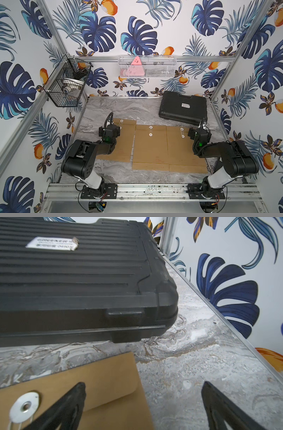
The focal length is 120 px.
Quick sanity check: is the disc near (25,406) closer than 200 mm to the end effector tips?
yes
